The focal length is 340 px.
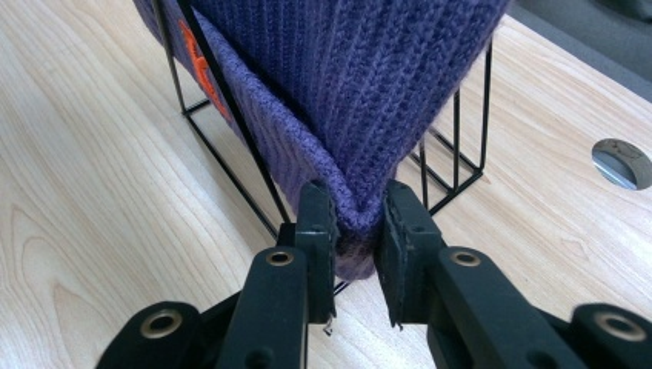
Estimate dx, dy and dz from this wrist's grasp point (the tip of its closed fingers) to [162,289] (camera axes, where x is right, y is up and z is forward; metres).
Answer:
(-0.114, -0.062, 0.102)

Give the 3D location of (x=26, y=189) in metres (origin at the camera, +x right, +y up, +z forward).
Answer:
(-0.218, -0.004, 0.242)

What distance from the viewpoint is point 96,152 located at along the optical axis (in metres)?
0.26

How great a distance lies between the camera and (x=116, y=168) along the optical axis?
253mm

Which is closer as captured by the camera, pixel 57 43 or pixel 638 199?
pixel 638 199

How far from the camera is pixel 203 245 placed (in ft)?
0.75

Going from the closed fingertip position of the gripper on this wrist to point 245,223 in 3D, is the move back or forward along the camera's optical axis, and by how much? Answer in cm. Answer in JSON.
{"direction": "forward", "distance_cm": 12.5}

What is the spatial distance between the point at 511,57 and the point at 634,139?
12.6 centimetres

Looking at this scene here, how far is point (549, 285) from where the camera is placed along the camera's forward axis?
0.23 m

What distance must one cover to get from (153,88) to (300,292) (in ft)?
0.96

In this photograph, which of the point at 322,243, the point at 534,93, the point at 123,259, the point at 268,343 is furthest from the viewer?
the point at 534,93

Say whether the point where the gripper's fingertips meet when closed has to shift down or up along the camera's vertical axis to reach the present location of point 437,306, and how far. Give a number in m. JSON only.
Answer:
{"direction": "down", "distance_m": 0.018}

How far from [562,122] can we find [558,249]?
122 mm

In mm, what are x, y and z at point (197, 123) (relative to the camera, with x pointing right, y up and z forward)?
(-105, 50, 275)

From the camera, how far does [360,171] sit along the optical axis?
7.8 cm

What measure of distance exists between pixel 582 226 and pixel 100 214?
35.1cm

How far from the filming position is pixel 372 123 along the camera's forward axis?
0.07 metres

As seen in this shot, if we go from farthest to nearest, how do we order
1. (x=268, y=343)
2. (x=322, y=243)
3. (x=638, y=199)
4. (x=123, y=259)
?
(x=638, y=199) → (x=123, y=259) → (x=322, y=243) → (x=268, y=343)

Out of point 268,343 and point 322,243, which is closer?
point 268,343

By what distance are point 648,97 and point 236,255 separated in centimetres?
147.6

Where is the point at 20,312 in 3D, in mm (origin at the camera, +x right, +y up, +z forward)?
(-187, -79, 205)

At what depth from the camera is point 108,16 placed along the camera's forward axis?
331 millimetres

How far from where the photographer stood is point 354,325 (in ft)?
0.69

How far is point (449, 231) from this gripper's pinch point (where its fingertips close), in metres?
0.15

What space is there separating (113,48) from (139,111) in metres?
0.09

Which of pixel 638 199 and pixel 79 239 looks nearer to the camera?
pixel 79 239

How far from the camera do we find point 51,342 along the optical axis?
19.8 cm
